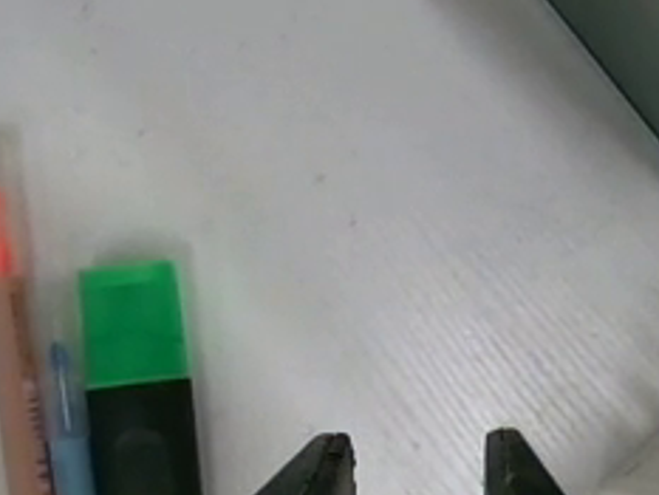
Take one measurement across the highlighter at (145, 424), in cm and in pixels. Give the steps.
Real span ≈ 2.6 cm
Edge pixels: (92, 430), (193, 420)
Span in pixels = √((193 - 92)² + (430 - 420)²) = 101 px
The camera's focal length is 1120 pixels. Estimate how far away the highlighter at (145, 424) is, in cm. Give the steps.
Distance = focal length · real span / span in pixels = 1120 · 2.6 / 101 = 28.8 cm
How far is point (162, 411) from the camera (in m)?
0.29
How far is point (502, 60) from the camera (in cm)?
32.4
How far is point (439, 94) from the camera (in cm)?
32.1
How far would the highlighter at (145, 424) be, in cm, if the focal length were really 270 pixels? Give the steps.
Distance = focal length · real span / span in pixels = 270 · 2.6 / 101 = 7.0 cm
